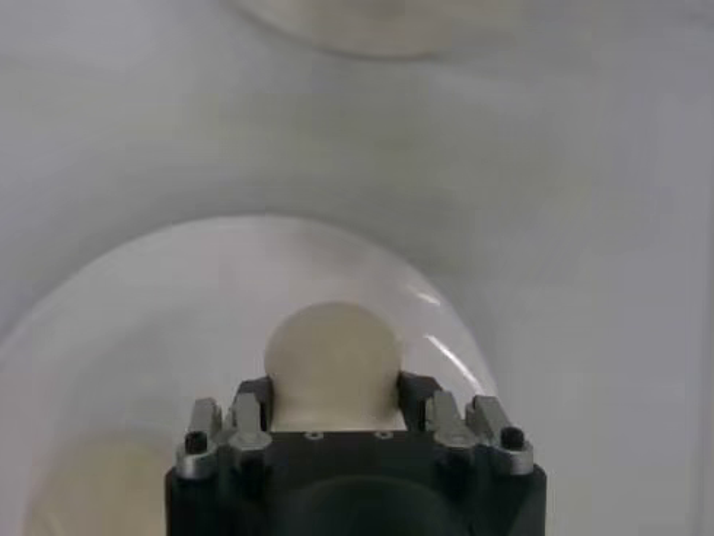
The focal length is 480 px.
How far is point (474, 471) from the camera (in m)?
0.150
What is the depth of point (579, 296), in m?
0.327
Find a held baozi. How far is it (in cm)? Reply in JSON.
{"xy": [331, 361], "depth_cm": 22.6}
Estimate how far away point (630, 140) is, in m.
0.336
